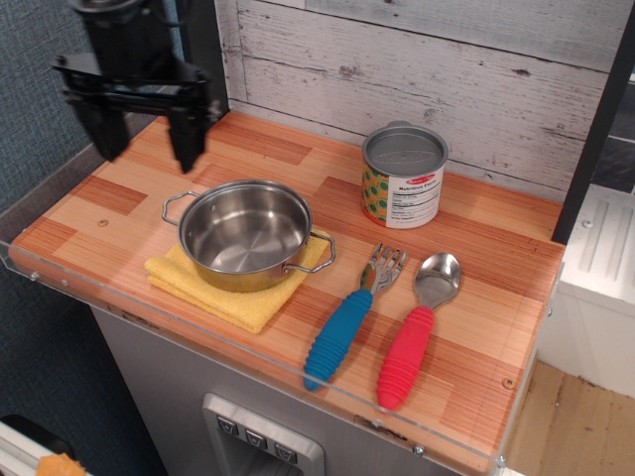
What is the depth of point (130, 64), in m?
0.34
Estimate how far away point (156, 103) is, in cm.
36.7
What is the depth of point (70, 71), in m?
0.36
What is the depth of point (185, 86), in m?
0.35
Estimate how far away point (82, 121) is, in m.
0.38
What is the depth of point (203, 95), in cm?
35.6
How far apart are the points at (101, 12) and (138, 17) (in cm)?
2.4
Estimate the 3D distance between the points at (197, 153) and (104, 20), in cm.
10.1
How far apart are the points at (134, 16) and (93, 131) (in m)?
0.09
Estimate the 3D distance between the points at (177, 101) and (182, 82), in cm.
1.5
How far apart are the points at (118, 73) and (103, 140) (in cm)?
5.6
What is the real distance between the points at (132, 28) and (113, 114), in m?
0.08
